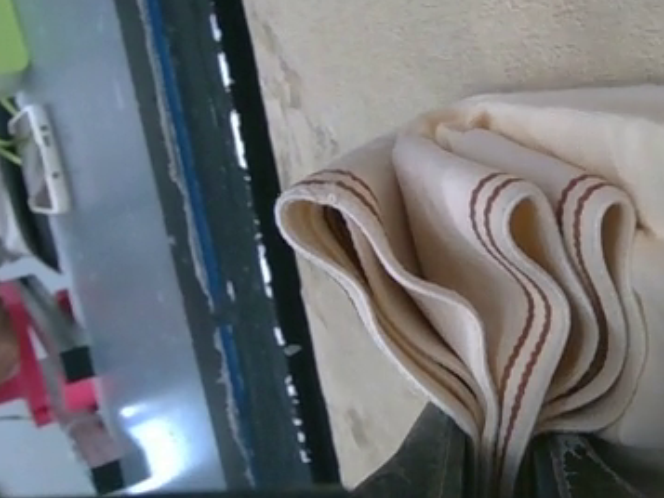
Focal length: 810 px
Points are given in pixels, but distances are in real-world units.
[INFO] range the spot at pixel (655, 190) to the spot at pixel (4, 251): 1.11 m
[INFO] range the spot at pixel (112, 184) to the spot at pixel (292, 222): 0.36 m
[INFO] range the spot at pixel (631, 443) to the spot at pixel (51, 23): 0.48 m
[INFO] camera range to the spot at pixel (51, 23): 0.52 m
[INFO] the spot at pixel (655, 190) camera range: 0.11 m
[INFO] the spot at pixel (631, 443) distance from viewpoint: 0.13 m
